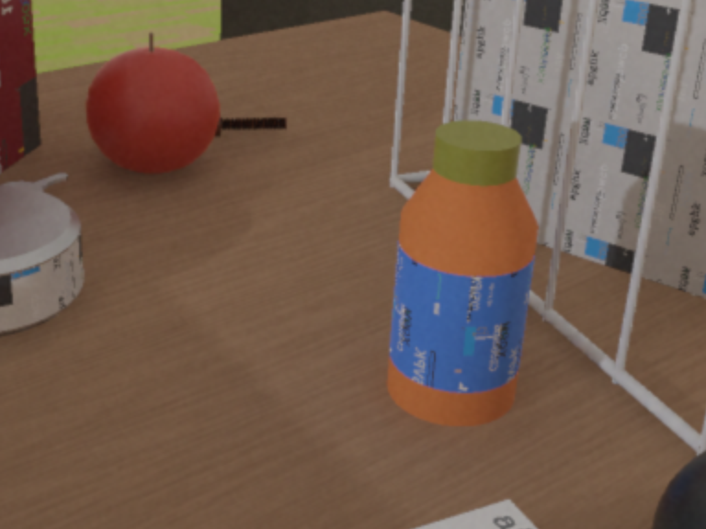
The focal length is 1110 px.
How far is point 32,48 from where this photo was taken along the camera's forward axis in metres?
0.605

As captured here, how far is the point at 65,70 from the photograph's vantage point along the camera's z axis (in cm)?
75.8

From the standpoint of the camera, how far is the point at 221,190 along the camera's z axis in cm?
59.4

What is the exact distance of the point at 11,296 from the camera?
442 millimetres

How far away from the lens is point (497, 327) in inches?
15.75

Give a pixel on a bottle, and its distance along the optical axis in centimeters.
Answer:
[462,280], 38.8 centimeters

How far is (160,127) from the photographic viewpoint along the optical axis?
1.869 feet
